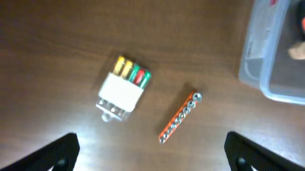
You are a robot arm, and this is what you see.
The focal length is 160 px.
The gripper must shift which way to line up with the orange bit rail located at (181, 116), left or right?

right

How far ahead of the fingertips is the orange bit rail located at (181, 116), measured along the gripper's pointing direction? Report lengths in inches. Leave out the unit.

6.4

